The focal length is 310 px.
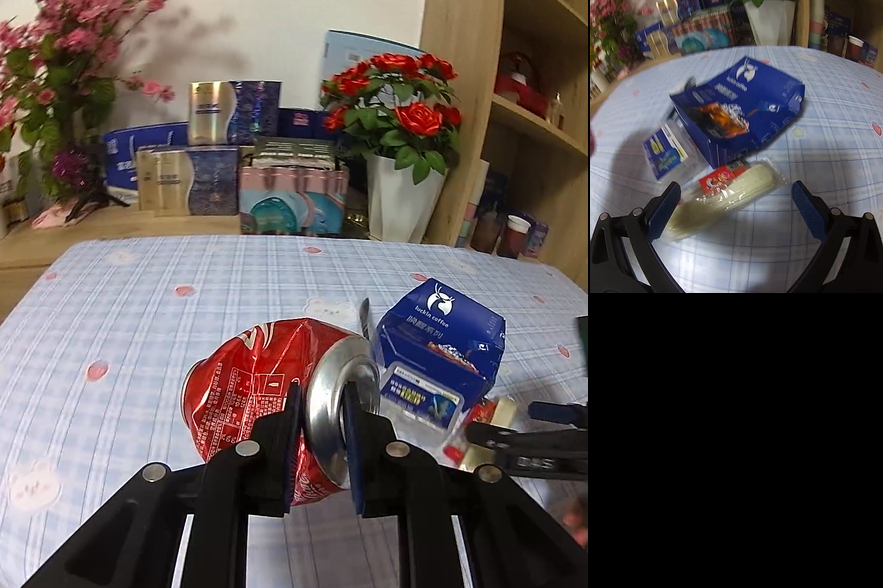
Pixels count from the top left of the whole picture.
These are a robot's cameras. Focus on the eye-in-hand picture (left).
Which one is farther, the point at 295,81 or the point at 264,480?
the point at 295,81

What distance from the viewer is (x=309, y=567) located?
0.450 ft

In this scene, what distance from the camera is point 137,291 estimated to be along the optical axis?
37.7 cm

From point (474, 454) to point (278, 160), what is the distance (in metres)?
0.630

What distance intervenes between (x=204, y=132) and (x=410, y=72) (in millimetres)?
463

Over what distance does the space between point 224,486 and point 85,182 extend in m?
0.940

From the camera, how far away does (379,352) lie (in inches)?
11.32

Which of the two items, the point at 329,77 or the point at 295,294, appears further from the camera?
the point at 329,77

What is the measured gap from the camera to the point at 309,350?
0.145 meters

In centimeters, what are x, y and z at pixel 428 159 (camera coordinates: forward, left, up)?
(44.5, -22.1, 23.0)

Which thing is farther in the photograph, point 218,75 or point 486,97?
point 218,75

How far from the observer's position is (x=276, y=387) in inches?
5.51

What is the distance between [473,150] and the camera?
479mm

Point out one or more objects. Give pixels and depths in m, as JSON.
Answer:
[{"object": "crushed red can", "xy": [268, 404], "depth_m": 0.137}, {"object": "checked table", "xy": [133, 328], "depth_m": 0.317}]

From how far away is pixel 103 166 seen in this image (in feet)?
2.324

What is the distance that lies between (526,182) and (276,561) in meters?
1.110

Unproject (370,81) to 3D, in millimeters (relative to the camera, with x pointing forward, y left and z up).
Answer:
(434, -124, 376)

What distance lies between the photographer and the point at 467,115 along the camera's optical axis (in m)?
0.476
